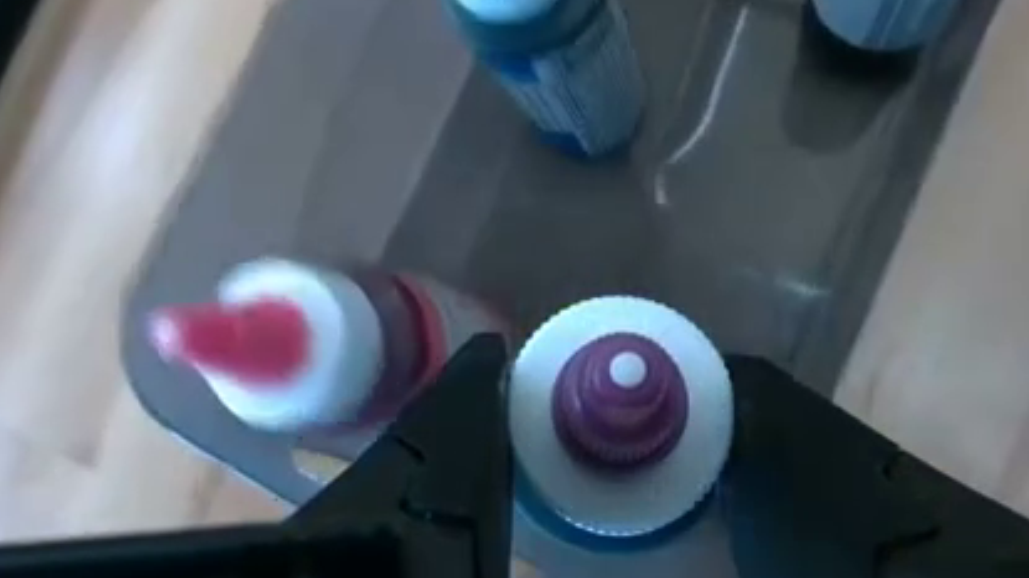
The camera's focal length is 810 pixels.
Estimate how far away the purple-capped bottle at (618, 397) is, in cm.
8.8
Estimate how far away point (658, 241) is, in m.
0.226
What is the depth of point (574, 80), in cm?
17.5
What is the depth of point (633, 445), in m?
0.084
